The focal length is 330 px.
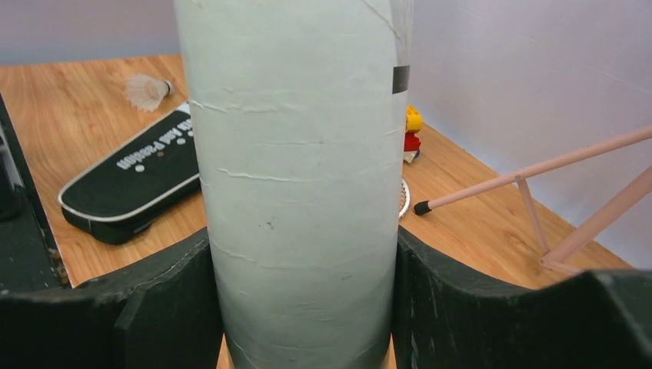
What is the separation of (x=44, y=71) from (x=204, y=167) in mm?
704

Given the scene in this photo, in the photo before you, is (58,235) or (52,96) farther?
(52,96)

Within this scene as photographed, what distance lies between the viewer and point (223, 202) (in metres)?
0.080

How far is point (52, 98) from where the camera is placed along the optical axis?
1.726 ft

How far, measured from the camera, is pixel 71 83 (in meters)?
0.567

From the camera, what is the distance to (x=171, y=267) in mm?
87

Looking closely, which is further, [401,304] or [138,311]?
[401,304]

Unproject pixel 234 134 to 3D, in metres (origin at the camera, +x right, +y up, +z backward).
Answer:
(-0.019, 0.010, -0.072)

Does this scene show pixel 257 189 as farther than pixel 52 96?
No

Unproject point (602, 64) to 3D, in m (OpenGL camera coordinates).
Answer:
(0.454, 0.191, -0.530)

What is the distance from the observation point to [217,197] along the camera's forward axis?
0.267ft

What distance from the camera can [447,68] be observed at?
713 millimetres

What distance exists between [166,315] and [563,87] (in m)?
0.708

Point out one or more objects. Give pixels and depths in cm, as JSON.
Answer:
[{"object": "white tube", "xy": [301, 154], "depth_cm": 7.1}]

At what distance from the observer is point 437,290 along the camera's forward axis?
7.2cm

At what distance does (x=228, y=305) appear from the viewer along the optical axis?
9.6 cm

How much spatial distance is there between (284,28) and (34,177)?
49.6 centimetres

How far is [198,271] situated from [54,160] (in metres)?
0.470
